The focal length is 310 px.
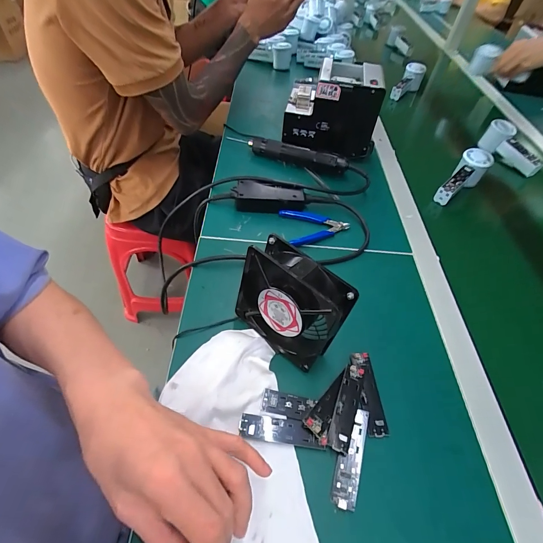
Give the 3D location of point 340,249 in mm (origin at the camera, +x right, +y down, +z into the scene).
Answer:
(113, -37, 509)

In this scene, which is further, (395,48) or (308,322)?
(395,48)

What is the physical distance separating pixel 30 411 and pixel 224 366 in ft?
0.606

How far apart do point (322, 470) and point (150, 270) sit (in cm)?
131.8

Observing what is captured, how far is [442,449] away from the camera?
0.337 metres

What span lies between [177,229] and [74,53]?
0.416 m

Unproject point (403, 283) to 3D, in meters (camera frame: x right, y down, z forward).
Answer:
(0.193, 0.017, 0.457)

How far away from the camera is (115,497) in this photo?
0.217 metres

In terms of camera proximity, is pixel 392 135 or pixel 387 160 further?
pixel 392 135

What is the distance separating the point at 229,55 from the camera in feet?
2.127

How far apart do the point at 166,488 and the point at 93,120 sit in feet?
2.260

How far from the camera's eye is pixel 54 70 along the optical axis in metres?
0.560

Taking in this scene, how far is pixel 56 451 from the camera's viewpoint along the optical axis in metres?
0.317

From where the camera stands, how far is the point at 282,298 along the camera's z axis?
32.8 cm

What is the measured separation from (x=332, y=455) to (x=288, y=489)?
0.179ft

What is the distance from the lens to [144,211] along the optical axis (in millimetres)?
789

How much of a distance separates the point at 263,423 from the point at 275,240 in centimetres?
19.5

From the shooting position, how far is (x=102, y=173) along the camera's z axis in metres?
0.735

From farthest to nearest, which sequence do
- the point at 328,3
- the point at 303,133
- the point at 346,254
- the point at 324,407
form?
1. the point at 328,3
2. the point at 303,133
3. the point at 346,254
4. the point at 324,407

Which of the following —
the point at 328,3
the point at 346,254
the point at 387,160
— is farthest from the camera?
the point at 328,3

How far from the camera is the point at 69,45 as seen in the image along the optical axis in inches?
19.66

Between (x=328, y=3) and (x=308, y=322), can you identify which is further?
(x=328, y=3)

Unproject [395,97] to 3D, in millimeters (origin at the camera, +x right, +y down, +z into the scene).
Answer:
(373, -523, 937)
